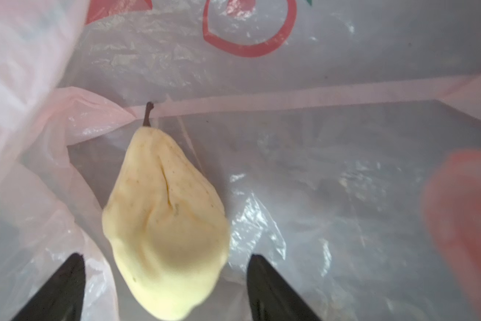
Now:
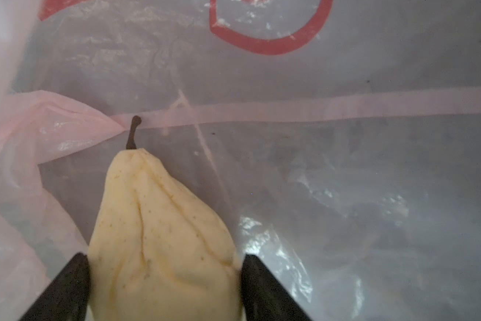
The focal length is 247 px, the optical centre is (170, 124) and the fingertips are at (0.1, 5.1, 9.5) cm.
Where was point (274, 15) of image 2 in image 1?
[252, 26]
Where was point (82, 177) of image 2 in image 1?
[102, 158]
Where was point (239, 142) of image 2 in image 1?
[228, 127]
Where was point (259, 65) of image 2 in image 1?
[242, 65]
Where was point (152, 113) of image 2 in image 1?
[158, 104]
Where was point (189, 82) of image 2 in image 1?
[187, 79]
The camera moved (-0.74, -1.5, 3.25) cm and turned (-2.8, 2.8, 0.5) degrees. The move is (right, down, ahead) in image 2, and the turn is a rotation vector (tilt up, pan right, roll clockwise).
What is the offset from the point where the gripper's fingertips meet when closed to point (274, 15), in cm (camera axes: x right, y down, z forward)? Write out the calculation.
Match in image 1: (252, 26)
Lens distortion: small
Corrected for the turn = (252, 26) rotated by (2.8, -2.8, -0.5) degrees = (239, 13)
Shift in x = 239 − 274 = -35 px
Pixels from centre = 239 − 170 = 69 px
Depth = (focal length × move right − pixels from centre × move ahead) ÷ shift = (247 × (-0.74) − 69 × 3.25) ÷ (-35) = (-182.78 − 224.25) ÷ (-35) = -407.03 ÷ (-35) = 11.6 cm
Right of the camera ≈ 4.9 cm
Down from the camera ≈ -4.8 cm
Offset = (right, down, depth) − fingertips = (4.9, -4.8, 11.6) − (0.1, 5.1, 9.5) = (4.8, -9.9, 2.1) cm
Would the fingertips close on that exact spot? no
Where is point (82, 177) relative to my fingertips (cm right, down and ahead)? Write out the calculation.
Match in image 1: (102, 158)
Lens distortion: small
Corrected for the turn = (102, 158) rotated by (2.8, -2.8, -0.5) degrees = (89, 147)
Shift in y = 147 − 177 = -30 px
Pixels from centre = 147 − 124 = 23 px
Depth = (focal length × move down − pixels from centre × move ahead) ÷ shift = (247 × (-1.5) − 23 × 3.25) ÷ (-30) = (-370.5 − 74.75) ÷ (-30) = -445.25 ÷ (-30) = 14.8 cm
Right of the camera ≈ -5.2 cm
Down from the camera ≈ 3.0 cm
Offset = (right, down, depth) − fingertips = (-5.2, 3.0, 14.8) − (0.1, 5.1, 9.5) = (-5.3, -2.1, 5.3) cm
Would the fingertips close on that exact spot? no
